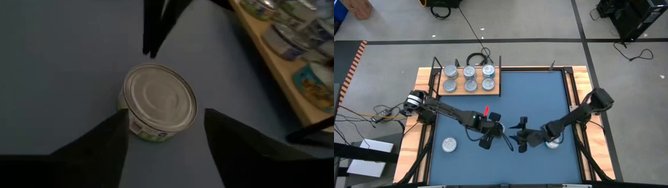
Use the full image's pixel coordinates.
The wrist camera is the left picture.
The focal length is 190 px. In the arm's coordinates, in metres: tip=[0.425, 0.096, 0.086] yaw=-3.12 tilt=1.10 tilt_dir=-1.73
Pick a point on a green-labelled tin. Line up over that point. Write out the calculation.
Green-labelled tin: pixel (158, 101)
Going straight down, the gripper lands at: (126, 166)
Error right in the picture ~ 0.016 m
Error up in the picture ~ 0.047 m
Picture right, in the arm's axes = (cos(yaw), sin(yaw)) = (cos(-3.12), sin(-3.12)) = (-1.000, -0.022)
Picture up, in the arm's axes = (-sin(yaw), cos(yaw)) = (0.022, -1.000)
Move = error right * picture right + error up * picture up = 0.016 * (-1.000, -0.022) + 0.047 * (0.022, -1.000) = (-0.015, -0.047) m
New position = tip + move = (0.425, 0.096) + (-0.015, -0.047) = (0.410, 0.049) m
Distance to move = sqrt((-0.015)**2 + (-0.047)**2) = 0.049 m
Lined up to begin with (within 0.02 m)? 0.049 >= 0.02, so no
